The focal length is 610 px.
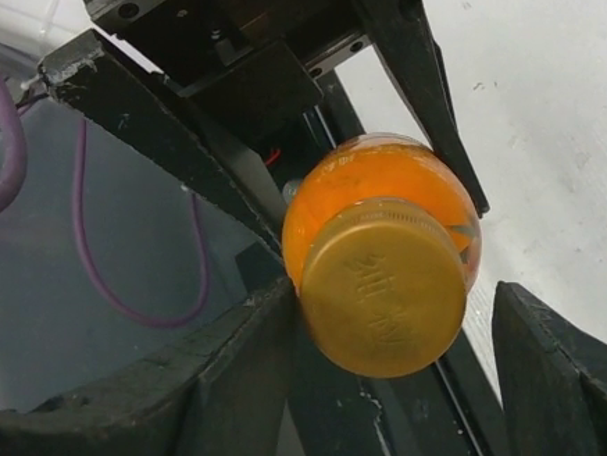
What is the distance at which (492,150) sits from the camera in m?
0.48

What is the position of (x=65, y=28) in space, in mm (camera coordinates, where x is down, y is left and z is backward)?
(-142, 165, -455)

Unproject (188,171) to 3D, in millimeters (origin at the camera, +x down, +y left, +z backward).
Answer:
(-19, 37, -207)

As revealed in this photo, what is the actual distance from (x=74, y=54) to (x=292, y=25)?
0.07 m

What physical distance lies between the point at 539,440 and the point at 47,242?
753mm

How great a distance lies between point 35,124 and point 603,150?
2.325 ft

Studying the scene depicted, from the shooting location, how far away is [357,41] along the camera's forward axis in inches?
9.50

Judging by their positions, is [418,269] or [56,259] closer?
[418,269]

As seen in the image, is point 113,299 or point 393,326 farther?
point 113,299

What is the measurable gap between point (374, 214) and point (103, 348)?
595mm

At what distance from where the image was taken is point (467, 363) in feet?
1.49

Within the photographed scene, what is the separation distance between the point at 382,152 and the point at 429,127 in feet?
0.11

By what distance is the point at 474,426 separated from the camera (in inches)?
17.37

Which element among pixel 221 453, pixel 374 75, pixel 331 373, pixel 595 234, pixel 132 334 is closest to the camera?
pixel 221 453

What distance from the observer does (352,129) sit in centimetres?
56.5

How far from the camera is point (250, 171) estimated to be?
0.748ft

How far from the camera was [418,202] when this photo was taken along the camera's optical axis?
0.16 metres

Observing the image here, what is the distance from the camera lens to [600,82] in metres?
0.44

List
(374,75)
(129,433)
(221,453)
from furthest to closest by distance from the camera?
(374,75) → (221,453) → (129,433)

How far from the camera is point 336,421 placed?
1.643ft

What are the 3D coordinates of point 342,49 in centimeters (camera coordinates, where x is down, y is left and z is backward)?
(-7.2, -1.6, -24.3)

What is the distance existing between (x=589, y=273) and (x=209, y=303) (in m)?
0.35
